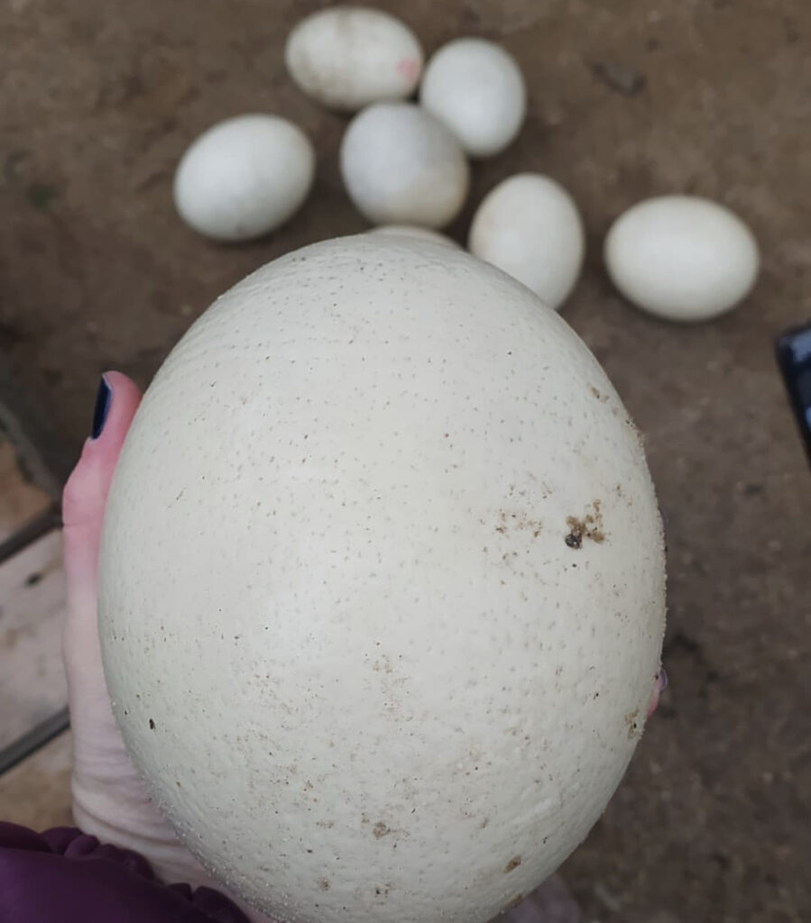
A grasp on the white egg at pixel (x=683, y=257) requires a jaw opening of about 0.12 m.
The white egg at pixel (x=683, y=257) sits 1.21 m from the camera.
